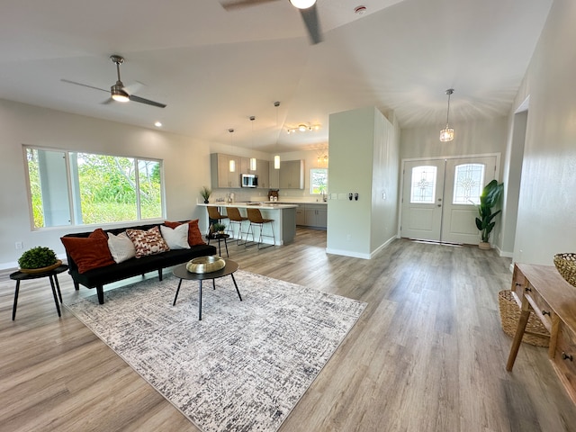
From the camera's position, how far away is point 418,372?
1714 mm

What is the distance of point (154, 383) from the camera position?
1.62 metres

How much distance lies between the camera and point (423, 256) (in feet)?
15.3

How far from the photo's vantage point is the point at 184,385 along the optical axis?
1597 mm

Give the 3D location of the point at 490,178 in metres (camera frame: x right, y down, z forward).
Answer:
(4.52, -0.83, 5.31)

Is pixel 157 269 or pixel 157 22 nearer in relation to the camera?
pixel 157 22

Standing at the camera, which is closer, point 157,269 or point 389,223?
point 157,269

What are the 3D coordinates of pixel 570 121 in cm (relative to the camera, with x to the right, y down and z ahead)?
(232, -77, 196)

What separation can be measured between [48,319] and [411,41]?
17.2 feet

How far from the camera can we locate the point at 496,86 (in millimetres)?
4012

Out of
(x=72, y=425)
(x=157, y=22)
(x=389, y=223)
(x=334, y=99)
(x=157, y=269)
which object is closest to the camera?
(x=72, y=425)

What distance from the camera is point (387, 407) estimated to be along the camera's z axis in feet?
4.74

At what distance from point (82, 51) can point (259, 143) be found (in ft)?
16.7

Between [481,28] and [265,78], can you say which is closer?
[481,28]

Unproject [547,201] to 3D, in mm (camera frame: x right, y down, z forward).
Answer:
(2589, -148, 2379)

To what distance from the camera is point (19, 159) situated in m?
3.98

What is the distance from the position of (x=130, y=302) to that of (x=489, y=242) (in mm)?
6817

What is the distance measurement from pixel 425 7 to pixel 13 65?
5.11 metres

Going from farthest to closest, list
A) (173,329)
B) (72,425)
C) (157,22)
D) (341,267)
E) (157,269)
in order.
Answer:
(341,267)
(157,269)
(157,22)
(173,329)
(72,425)

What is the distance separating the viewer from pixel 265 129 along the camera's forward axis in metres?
6.55

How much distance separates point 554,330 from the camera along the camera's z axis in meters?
1.10

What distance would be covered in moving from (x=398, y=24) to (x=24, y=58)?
4.63 m

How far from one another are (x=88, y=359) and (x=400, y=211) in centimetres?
650
